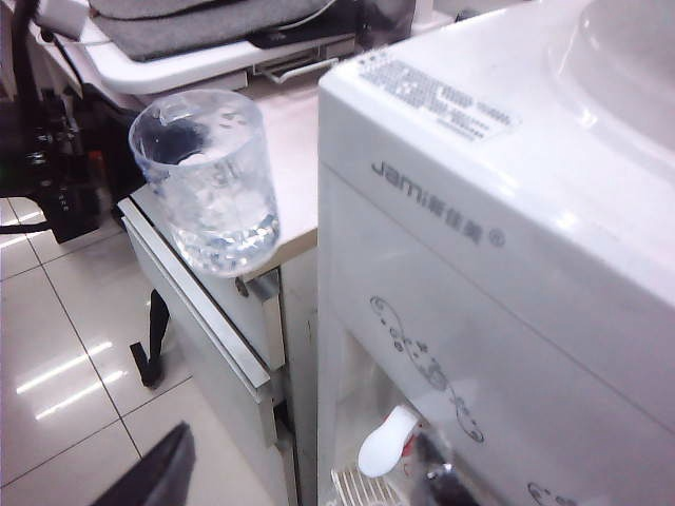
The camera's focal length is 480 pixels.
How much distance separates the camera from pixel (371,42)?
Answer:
58.3 centimetres
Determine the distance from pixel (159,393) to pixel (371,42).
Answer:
91.4 centimetres
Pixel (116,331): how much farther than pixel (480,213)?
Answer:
106.4 centimetres
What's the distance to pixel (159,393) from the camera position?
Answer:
111.7 centimetres
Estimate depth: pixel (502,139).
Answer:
17.8 centimetres
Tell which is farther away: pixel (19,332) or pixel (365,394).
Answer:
Pixel (19,332)
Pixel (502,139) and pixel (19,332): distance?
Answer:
139.5 centimetres
